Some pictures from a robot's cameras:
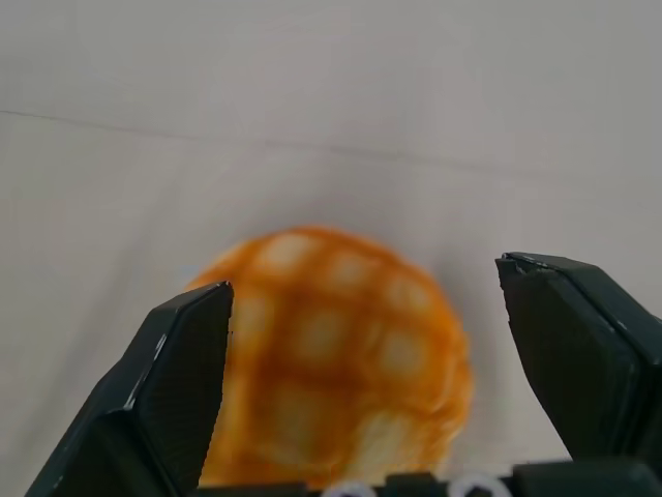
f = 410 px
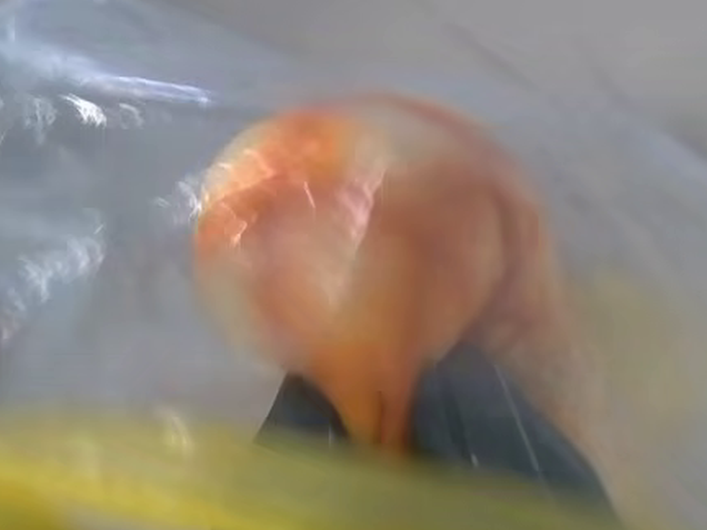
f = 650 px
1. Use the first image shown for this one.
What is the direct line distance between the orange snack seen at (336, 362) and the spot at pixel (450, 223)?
10.0 centimeters
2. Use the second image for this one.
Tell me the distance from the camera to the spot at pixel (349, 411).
8.8 centimeters
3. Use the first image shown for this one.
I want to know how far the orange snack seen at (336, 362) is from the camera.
9.9 centimeters
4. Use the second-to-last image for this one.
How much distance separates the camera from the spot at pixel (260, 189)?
19.2 centimeters
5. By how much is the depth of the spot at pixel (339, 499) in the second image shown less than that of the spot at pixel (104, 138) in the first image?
12.9 centimeters
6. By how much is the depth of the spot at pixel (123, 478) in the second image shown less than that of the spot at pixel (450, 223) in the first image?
8.3 centimeters
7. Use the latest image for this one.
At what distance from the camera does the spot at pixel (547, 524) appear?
7.3 centimeters
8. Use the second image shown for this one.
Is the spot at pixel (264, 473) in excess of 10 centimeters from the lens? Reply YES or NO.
NO
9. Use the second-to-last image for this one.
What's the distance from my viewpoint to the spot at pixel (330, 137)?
19.9 centimeters
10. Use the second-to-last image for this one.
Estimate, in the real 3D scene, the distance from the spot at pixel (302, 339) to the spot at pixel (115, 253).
10.9 centimeters
